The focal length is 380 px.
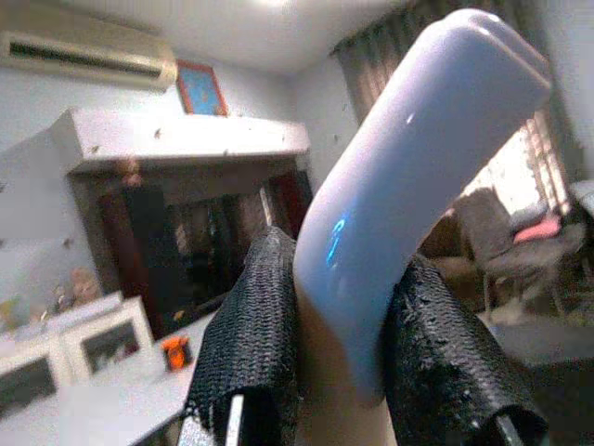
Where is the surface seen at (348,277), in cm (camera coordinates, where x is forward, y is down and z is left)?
(6.9, 1.0, -0.9)

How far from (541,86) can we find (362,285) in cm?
4.7

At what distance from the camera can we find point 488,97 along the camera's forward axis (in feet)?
0.213

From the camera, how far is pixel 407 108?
0.220ft

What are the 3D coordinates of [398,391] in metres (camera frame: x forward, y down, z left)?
(0.062, 0.028, -0.016)

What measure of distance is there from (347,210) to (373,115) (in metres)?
0.020

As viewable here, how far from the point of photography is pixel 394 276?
69 mm

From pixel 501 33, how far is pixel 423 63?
0.014 m

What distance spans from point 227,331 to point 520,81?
0.065 meters

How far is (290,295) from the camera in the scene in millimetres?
70

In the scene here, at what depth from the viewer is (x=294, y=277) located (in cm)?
7.5

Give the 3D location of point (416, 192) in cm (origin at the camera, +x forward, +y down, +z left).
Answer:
(6.8, -0.5, -2.1)

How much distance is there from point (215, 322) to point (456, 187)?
0.164 feet

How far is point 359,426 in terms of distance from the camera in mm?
76

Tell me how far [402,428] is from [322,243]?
3.4 cm

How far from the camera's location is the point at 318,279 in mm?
71

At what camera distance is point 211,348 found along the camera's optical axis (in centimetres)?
6.0

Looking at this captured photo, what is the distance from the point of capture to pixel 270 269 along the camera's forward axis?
0.242 ft
